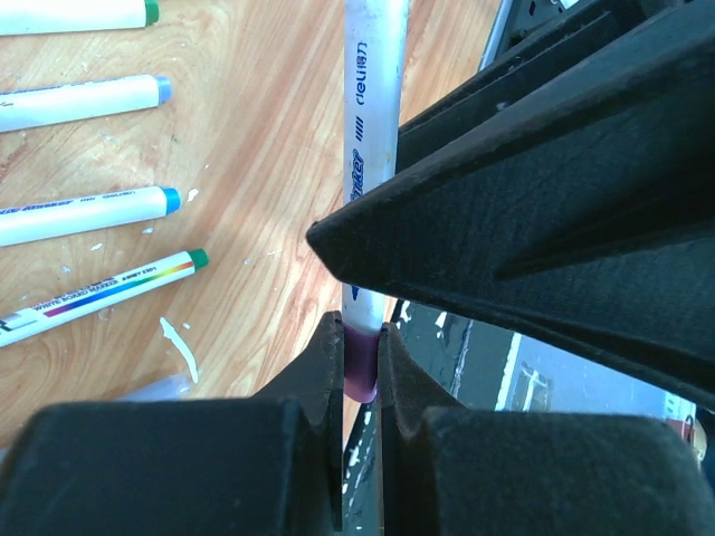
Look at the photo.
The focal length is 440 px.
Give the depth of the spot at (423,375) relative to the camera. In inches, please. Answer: Its depth is about 3.7 in.
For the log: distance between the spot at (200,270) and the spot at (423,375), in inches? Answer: The distance is about 5.7 in.
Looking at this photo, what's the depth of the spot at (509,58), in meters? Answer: About 0.106 m from the camera.
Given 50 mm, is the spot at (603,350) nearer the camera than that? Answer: no
